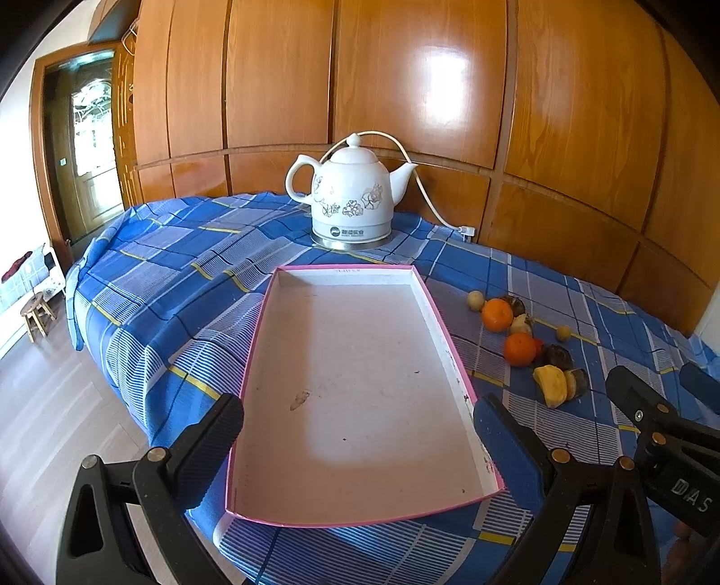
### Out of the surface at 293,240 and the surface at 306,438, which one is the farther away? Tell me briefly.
the surface at 293,240

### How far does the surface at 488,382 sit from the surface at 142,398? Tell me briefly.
Around 37.6 cm, point to point.

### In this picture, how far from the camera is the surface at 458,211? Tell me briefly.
About 54.6 cm.

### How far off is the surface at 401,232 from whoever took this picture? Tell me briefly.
About 54.8 cm.

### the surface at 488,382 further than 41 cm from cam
No.

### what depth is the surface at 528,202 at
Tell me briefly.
Looks like 46.3 cm.

